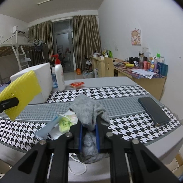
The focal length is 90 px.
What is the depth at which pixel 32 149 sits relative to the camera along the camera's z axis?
4.7 centimetres

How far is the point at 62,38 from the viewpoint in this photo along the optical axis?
10.669 ft

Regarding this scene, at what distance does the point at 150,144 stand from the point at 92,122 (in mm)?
193

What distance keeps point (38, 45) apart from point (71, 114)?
3.140 meters

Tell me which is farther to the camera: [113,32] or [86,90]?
[113,32]

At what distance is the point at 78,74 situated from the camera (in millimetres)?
3444

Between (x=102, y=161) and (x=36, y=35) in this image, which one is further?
(x=36, y=35)

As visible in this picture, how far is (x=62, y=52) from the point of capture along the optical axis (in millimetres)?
3547

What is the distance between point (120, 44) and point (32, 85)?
2193 millimetres

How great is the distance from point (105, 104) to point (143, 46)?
1333 millimetres

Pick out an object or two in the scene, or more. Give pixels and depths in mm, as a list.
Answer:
- dark phone (153, 110): 249 mm
- face mask (49, 126): 184 mm
- green packet (64, 123): 213 mm
- grey sock (88, 110): 105 mm

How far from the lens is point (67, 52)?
3.582 m

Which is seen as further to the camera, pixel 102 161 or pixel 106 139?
pixel 102 161

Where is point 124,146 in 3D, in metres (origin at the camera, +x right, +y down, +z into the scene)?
(0.030, 0.048, 0.061)

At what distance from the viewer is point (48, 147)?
0.058m

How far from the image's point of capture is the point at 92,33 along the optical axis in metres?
3.200

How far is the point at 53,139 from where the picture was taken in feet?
0.621

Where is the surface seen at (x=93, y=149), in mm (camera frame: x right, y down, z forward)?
(2, 64, 79)
